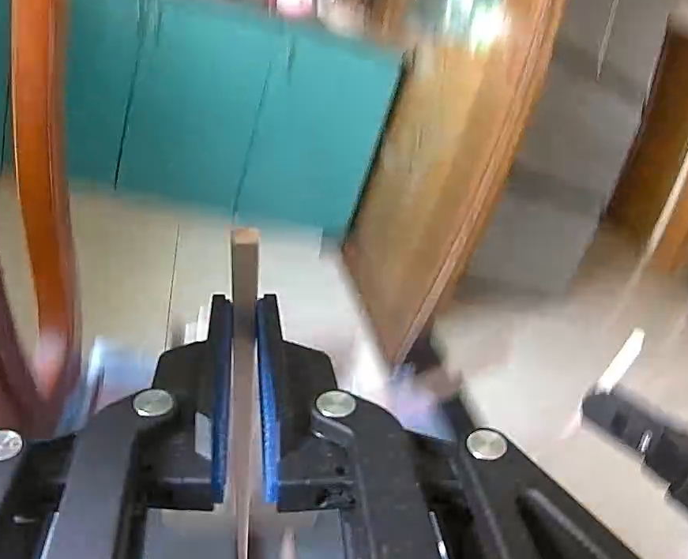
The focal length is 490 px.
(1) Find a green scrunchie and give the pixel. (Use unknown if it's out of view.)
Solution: unknown
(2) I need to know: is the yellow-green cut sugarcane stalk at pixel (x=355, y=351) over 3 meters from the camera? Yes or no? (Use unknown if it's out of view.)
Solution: unknown
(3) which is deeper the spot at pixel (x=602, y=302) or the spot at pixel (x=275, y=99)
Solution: spot at pixel (x=602, y=302)
